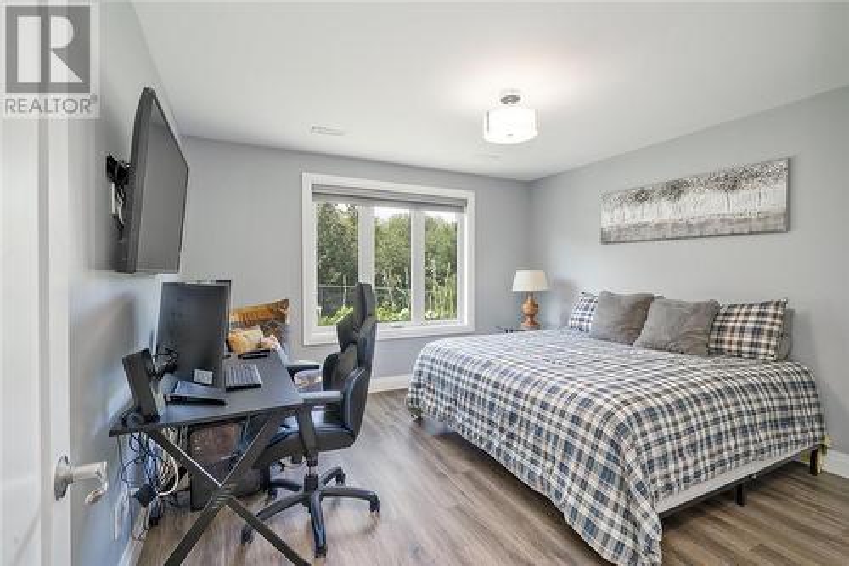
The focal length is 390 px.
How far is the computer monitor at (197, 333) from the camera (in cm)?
148.7
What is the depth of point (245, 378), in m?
1.81
